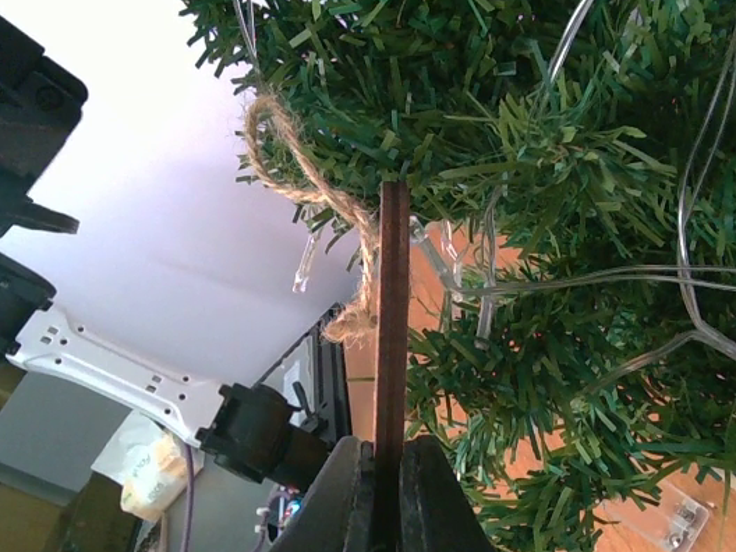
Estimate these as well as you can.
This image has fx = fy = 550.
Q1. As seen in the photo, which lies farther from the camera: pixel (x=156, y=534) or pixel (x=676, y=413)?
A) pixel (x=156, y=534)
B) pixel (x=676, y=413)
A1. A) pixel (x=156, y=534)

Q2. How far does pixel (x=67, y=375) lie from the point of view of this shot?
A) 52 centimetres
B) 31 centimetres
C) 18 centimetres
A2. A) 52 centimetres

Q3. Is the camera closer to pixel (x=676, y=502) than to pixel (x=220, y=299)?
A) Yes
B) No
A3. A) Yes

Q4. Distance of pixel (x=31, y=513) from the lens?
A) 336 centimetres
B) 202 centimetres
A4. A) 336 centimetres

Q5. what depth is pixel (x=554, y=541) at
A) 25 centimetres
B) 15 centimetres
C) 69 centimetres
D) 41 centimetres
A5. B) 15 centimetres

